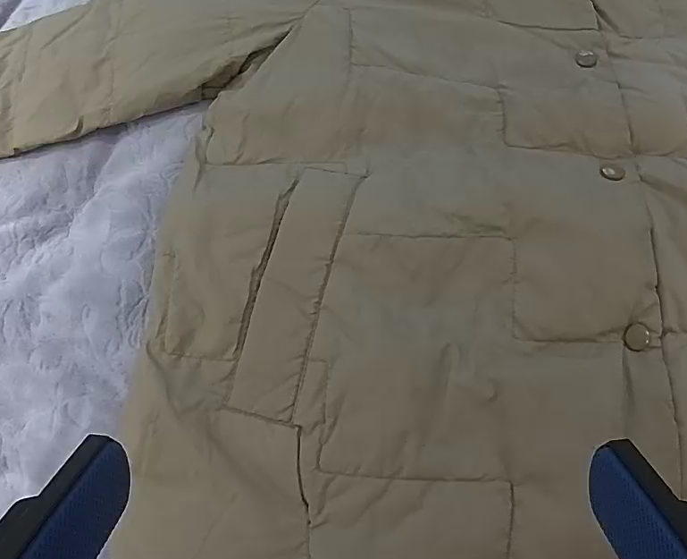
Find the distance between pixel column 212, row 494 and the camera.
~26.1 cm
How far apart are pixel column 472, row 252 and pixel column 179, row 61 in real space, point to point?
~24.9 cm
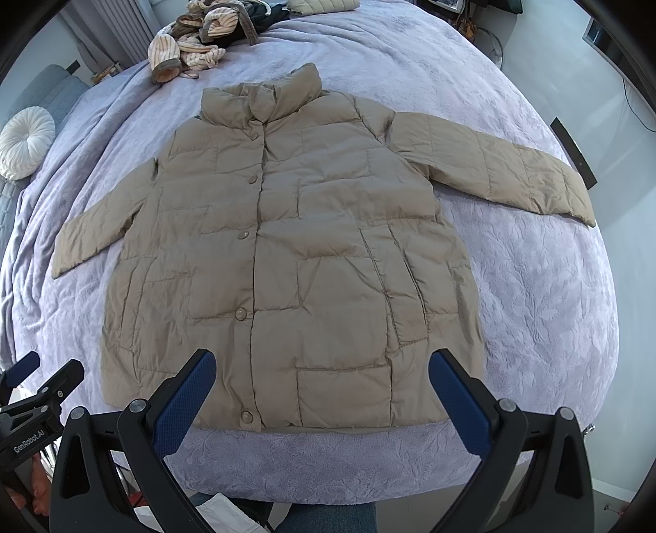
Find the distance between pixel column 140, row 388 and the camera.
~26.9 cm
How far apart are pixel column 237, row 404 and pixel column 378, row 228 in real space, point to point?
~27.1 cm
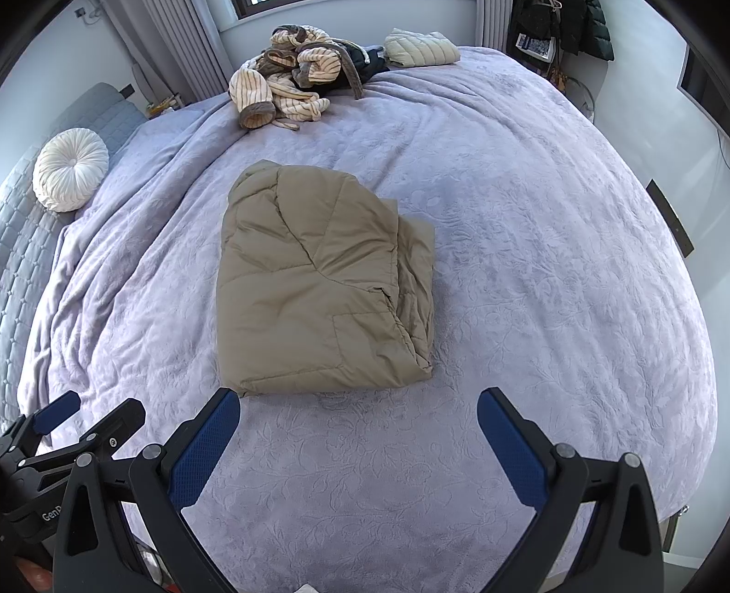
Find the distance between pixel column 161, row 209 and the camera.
~55.5 cm
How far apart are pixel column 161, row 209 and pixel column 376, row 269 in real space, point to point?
~60.5 cm
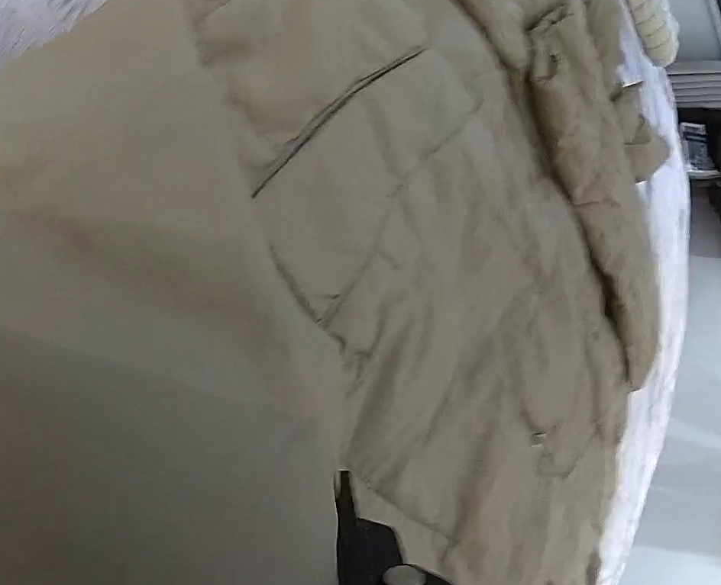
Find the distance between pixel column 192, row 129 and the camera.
~8.5 cm
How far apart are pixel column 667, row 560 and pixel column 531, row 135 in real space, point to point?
~147.6 cm
